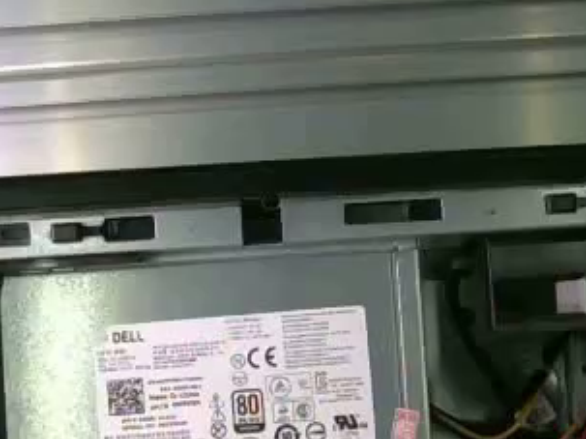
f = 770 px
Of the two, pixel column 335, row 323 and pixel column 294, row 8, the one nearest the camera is pixel column 335, row 323.
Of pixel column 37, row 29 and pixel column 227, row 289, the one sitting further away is pixel column 37, row 29.
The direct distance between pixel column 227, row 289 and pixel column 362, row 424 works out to 5.4 cm.
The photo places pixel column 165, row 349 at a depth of 21.2 cm.
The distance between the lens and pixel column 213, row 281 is 21.5 cm.
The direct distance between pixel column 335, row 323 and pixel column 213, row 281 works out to 3.6 cm.
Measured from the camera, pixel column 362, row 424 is 21.2 cm away.
